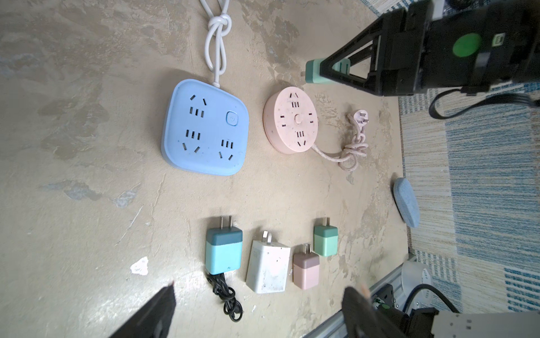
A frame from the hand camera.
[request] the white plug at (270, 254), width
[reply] 6.0 cm
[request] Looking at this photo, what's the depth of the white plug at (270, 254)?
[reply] 26.2 cm
